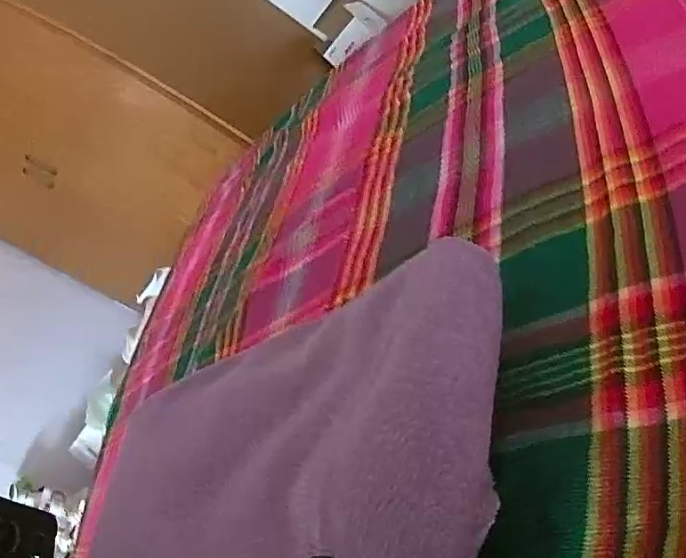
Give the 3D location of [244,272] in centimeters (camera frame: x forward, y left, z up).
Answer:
(41.9, 7.6, 0.6)

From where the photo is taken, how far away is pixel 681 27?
180 millimetres

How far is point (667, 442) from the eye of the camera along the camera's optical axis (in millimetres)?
102

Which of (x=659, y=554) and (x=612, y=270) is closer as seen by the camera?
(x=659, y=554)

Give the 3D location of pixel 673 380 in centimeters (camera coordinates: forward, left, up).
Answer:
(10.9, -7.7, -2.0)

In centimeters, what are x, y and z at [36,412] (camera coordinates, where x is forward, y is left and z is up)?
(133.7, 87.4, -32.1)

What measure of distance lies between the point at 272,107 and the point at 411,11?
0.73 meters

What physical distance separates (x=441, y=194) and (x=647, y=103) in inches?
4.06

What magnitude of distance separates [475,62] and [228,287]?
0.26 meters

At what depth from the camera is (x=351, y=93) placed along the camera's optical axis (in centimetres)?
47.7

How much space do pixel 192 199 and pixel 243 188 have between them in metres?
0.68

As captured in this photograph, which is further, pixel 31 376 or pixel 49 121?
pixel 31 376

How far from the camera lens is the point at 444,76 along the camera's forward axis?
1.093ft

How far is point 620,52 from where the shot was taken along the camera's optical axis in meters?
0.20

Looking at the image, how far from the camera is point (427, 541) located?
0.10 meters

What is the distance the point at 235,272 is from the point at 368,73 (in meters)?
0.22

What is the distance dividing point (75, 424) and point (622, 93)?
156.8 centimetres

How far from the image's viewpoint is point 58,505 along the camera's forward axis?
104.5 centimetres

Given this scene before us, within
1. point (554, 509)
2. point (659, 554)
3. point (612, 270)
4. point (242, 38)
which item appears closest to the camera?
point (659, 554)

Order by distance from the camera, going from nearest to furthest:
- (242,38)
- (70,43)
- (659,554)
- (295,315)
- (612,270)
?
(659,554) → (612,270) → (295,315) → (70,43) → (242,38)

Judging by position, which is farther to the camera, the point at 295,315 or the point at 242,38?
the point at 242,38

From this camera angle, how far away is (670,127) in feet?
0.51

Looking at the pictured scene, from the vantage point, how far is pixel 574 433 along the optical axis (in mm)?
123
